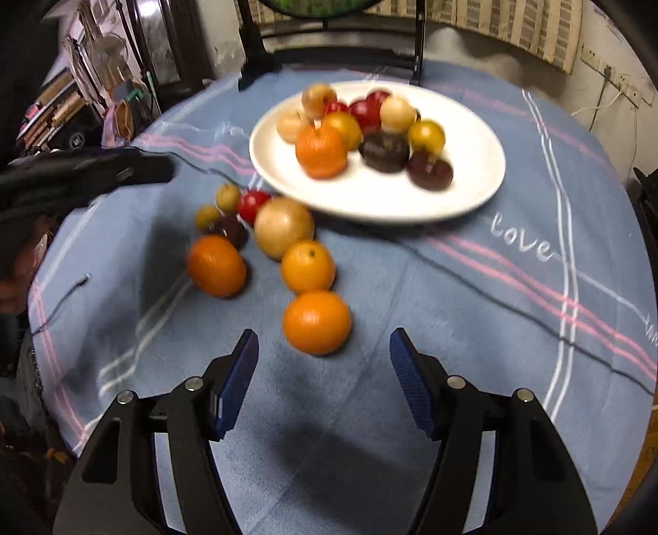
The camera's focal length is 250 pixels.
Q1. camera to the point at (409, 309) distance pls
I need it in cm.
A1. It's 15.7 cm away.

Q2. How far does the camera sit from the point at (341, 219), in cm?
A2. Depth: 20.0 cm.

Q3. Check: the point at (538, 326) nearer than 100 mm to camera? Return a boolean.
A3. False

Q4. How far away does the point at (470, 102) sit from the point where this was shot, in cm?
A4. Looks like 28.5 cm.

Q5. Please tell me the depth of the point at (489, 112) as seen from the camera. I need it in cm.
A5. The depth is 26.5 cm.

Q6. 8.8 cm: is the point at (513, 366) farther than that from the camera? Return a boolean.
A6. True

